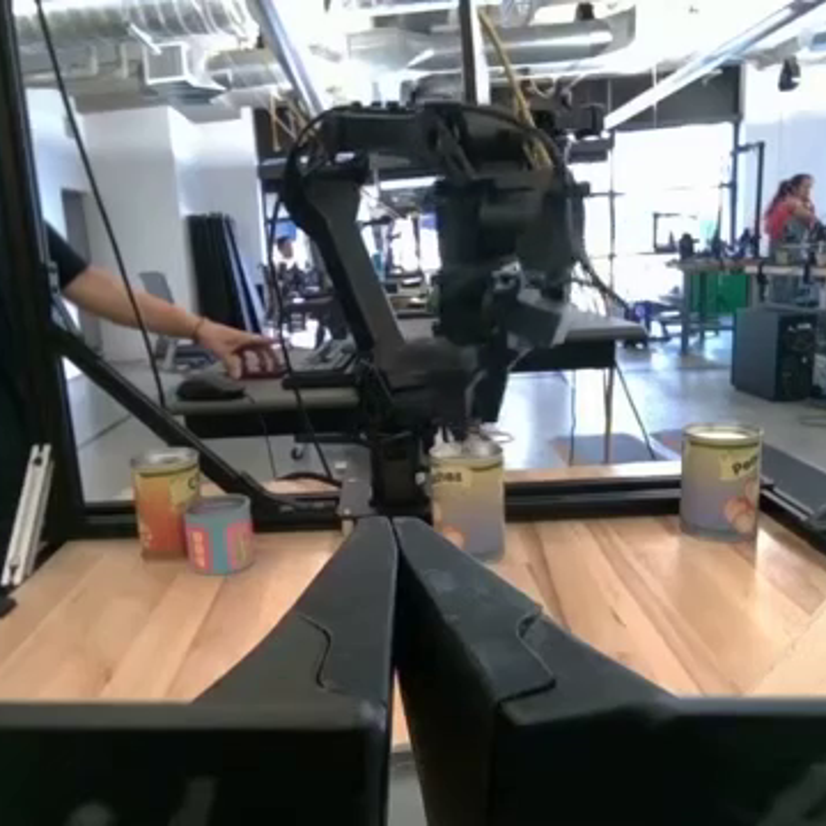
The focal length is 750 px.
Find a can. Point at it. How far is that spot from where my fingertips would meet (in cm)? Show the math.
Where the fingertips would meet: pixel (399, 544), depth ≈ 10.9 cm
Can: pixel (723, 446), depth ≈ 66.6 cm
Ahead = object depth - fingertip depth = 66.6 - 10.9 = 55.7 cm
Right of the fingertips ≈ 34.4 cm
Down from the fingertips ≈ 0.8 cm
Total distance = √(ahead² + right² + down²) = √(55.7² + 34.4² + 0.8²) = 65.5 cm
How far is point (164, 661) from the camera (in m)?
0.544
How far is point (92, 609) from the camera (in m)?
0.637
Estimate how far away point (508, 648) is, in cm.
6.9
